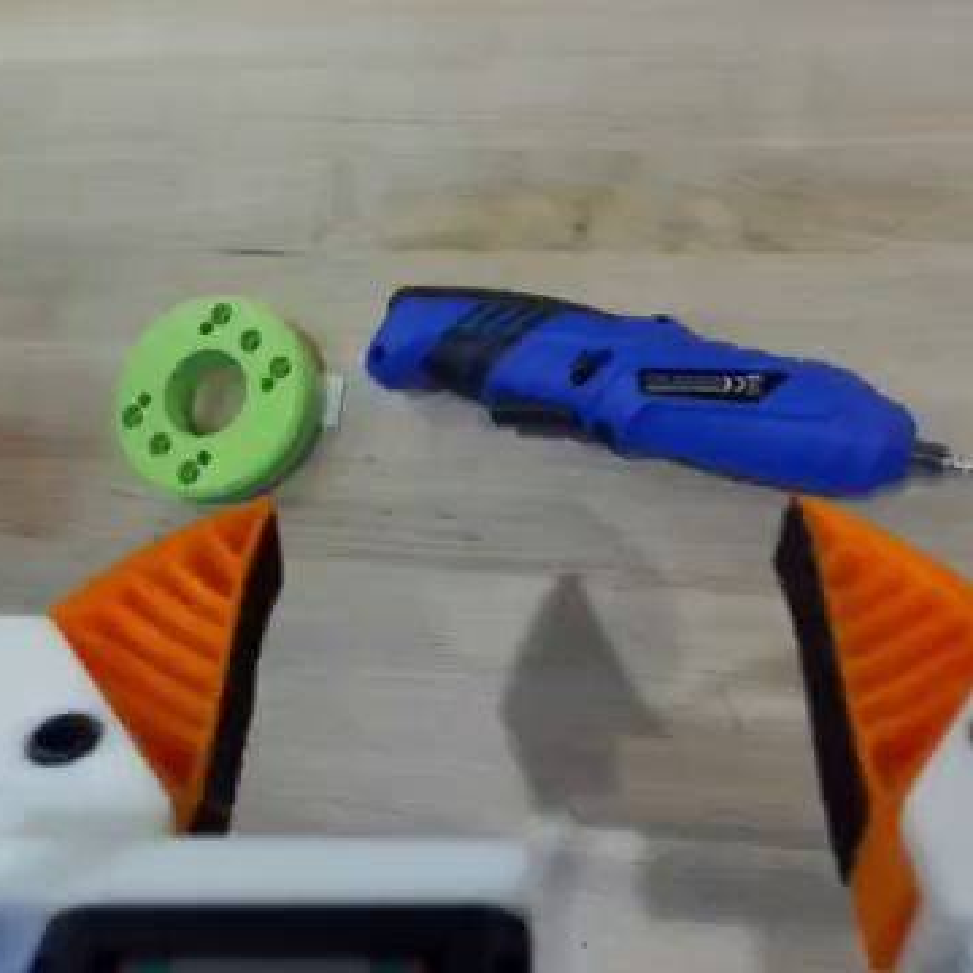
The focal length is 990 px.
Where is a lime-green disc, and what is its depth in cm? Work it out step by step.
Location: (212, 401)
Endpoints: (149, 485), (287, 319)
Size in pixels = sqrt((287 - 149)^2 + (485 - 319)^2) = 216 px
Actual size: about 9.0 cm
Distance from the camera = focal length * actual size / size in pixels = 990 * 9.0 / 216 = 41.2 cm
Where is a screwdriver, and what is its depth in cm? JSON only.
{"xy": [641, 401], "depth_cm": 33.3}
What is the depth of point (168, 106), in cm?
47.5
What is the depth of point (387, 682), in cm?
39.3
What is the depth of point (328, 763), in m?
0.392
